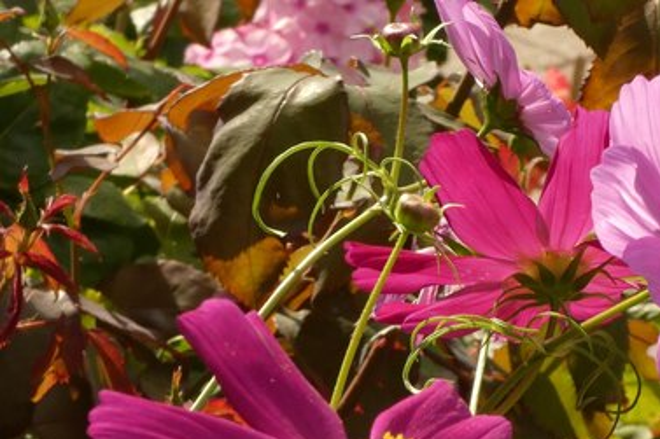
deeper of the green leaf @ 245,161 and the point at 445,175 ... green leaf @ 245,161
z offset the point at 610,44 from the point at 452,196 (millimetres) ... 120
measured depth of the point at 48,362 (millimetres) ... 607
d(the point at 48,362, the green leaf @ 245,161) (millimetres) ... 65
